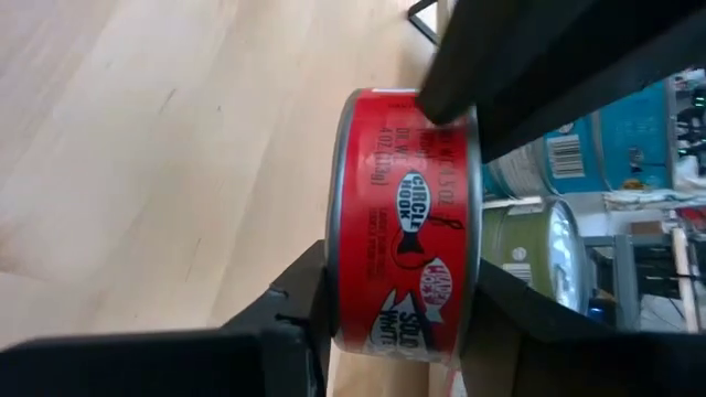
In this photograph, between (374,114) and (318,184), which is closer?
(374,114)

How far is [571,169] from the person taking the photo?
0.713 feet

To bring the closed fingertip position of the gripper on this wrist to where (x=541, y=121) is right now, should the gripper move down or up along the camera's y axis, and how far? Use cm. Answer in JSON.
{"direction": "up", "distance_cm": 3.5}

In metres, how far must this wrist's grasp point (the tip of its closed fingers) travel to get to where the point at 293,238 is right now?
0.118

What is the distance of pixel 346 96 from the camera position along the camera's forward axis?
267 millimetres

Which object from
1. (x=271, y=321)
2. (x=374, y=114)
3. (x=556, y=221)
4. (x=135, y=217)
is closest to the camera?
(x=271, y=321)

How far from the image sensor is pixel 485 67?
0.068 metres

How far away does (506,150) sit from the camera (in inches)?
3.41

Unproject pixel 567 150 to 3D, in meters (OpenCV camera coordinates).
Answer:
(0.130, -0.029, 0.213)

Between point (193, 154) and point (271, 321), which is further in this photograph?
point (193, 154)

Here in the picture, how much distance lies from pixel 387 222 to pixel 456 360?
39 mm

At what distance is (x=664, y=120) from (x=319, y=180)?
0.194 meters

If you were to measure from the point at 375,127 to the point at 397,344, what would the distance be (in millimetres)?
52

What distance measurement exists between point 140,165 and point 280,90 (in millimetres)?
97

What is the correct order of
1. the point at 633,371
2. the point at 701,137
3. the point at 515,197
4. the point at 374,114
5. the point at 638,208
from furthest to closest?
the point at 638,208
the point at 701,137
the point at 515,197
the point at 374,114
the point at 633,371

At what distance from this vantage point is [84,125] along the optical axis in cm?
15.2

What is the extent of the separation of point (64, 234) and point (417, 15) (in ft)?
1.097

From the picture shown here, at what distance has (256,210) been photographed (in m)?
0.203

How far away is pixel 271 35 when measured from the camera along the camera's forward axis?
0.744 ft

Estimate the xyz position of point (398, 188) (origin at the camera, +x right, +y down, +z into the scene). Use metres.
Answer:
(0.011, -0.002, 0.078)

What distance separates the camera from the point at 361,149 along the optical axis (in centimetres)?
8.2

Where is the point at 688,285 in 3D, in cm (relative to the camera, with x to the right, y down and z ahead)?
(208.9, 53.0, 219.0)

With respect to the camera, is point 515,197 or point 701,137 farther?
point 701,137

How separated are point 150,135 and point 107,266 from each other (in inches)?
2.45

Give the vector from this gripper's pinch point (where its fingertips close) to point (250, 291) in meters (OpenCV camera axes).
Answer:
(-0.064, 0.032, 0.085)

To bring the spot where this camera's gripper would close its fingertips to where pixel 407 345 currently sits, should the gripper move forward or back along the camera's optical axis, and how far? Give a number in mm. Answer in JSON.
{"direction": "back", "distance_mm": 24}

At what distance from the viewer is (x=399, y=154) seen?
0.262 ft
